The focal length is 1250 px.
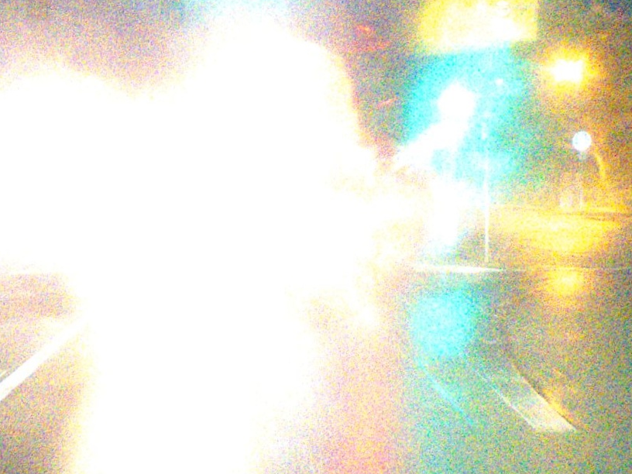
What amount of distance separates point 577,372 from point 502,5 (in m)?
14.2

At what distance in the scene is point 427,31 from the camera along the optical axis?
74.8 ft

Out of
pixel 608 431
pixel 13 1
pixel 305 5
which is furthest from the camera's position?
pixel 13 1

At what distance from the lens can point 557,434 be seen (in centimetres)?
745

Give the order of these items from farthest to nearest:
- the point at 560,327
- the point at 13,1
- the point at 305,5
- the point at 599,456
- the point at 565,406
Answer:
the point at 13,1 → the point at 305,5 → the point at 560,327 → the point at 565,406 → the point at 599,456

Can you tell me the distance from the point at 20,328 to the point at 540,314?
5289 mm

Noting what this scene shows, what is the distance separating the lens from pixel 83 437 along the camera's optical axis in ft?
23.2

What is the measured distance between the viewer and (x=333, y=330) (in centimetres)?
1241

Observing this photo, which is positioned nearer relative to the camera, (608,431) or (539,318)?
(608,431)

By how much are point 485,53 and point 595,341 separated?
12366mm

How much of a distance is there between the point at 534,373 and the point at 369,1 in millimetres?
14418

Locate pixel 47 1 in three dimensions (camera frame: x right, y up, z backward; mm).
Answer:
(-7275, 6059, -33542)

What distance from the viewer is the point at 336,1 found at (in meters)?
23.0

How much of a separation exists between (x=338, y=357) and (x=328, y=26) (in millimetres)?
13664

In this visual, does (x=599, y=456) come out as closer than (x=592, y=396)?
Yes

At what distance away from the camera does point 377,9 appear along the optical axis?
75.0 feet

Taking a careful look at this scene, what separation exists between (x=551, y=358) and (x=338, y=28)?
13.5 metres

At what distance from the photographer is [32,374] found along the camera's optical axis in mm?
9134

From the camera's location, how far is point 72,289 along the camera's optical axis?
599 inches

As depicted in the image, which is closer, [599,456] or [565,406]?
[599,456]

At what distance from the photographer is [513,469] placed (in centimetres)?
657

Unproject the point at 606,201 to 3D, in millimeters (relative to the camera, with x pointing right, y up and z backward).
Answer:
(11132, 1297, -48044)

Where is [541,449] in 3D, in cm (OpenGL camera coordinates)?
(126, -112, -704)
